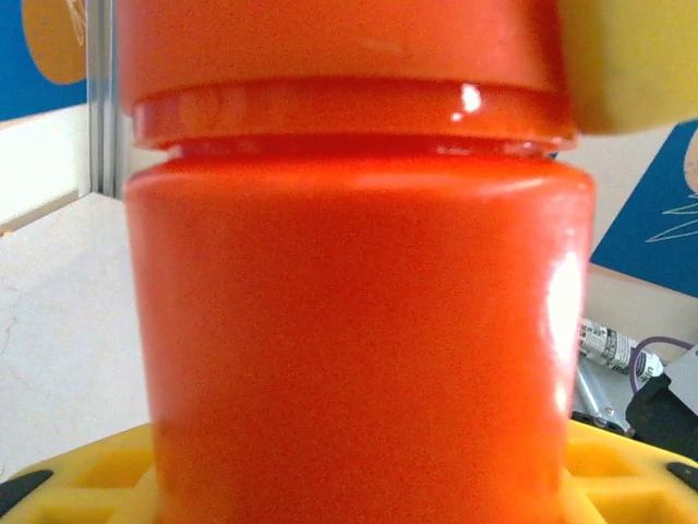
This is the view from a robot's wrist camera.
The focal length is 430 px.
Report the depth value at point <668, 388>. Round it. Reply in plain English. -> Roughly 38cm from the viewpoint.
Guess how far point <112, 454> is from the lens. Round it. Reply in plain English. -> That's 7cm.
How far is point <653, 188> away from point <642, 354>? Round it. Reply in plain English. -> Just about 25cm.
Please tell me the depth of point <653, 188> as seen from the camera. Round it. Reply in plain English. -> The depth is 60cm.
